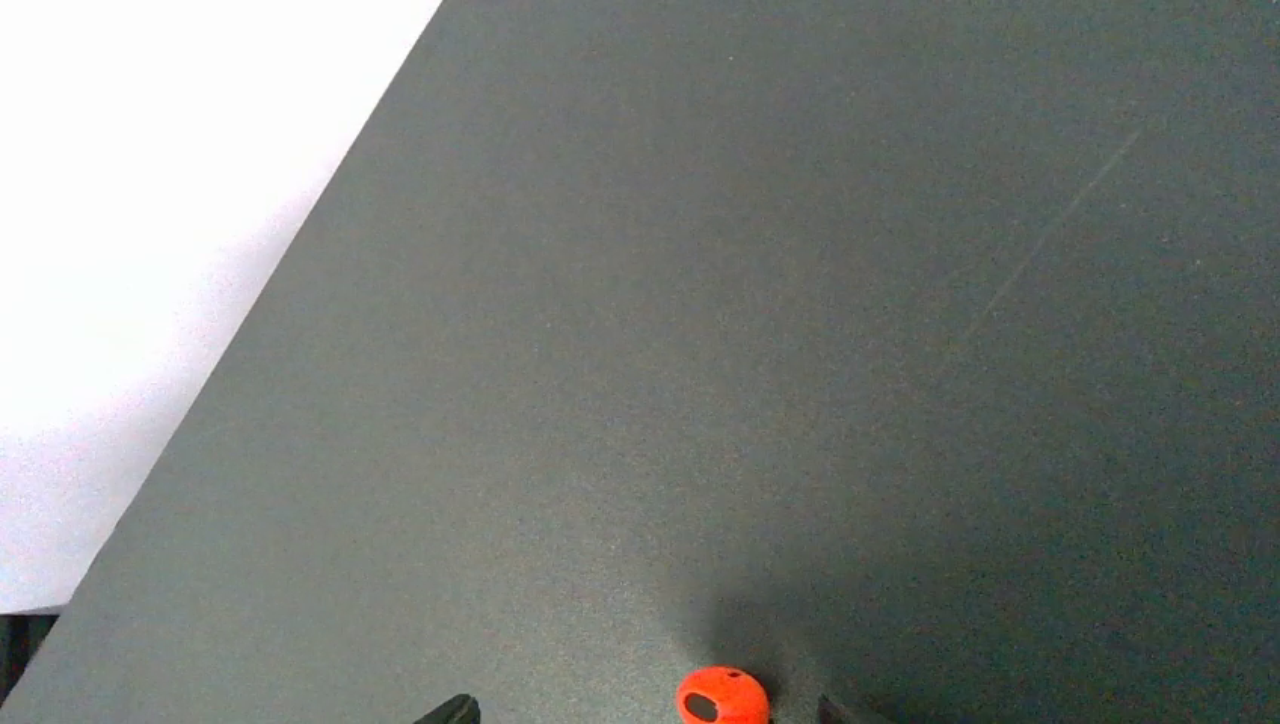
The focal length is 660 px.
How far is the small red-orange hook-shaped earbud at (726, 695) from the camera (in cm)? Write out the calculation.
Physical span: about 1.6 cm
Edges: (676, 695), (766, 695)
Span in the image = 766 - 676 = 90 px
Depth = focal length * physical span / span in the image = 660 * 1.6 / 90 = 11.7 cm
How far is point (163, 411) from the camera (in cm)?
38.7
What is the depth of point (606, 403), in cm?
16.0
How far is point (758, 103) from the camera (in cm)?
15.9
